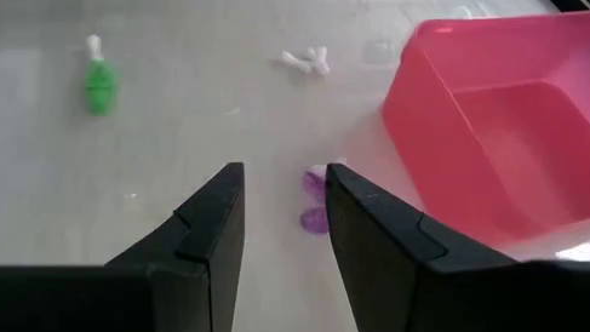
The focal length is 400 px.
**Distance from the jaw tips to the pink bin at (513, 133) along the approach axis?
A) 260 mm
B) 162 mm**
B

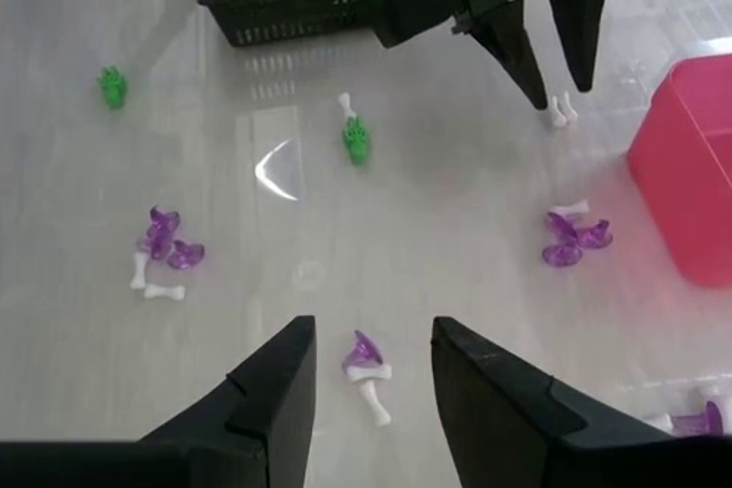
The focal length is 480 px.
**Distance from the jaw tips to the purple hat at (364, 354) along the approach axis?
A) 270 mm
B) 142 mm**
B

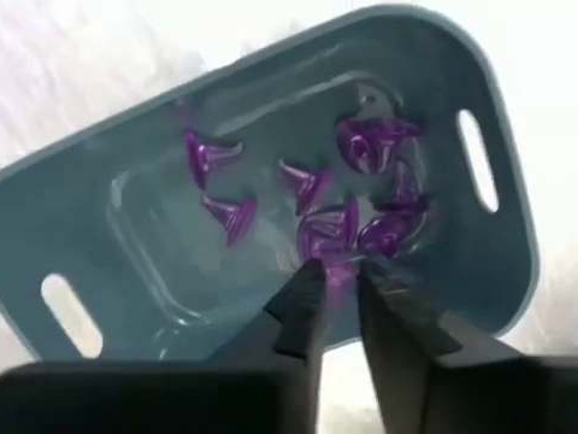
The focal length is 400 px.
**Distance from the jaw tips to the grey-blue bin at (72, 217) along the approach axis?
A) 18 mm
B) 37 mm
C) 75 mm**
B

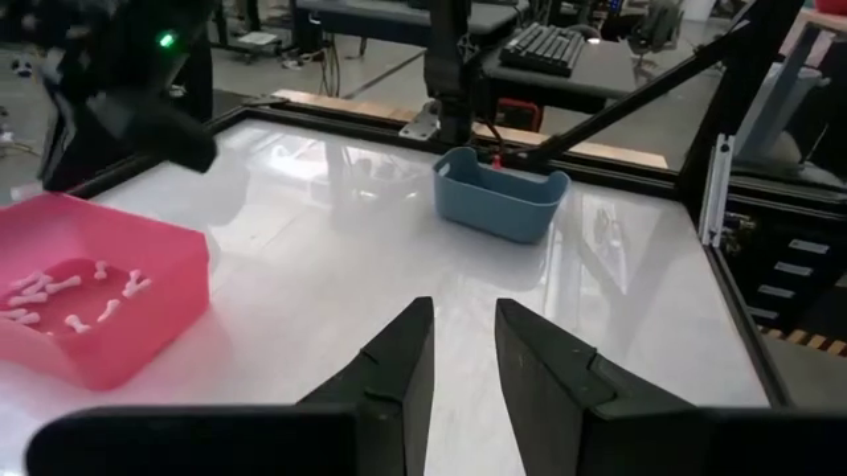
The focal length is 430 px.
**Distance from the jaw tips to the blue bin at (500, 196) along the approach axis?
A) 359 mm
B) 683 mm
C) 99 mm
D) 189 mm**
A

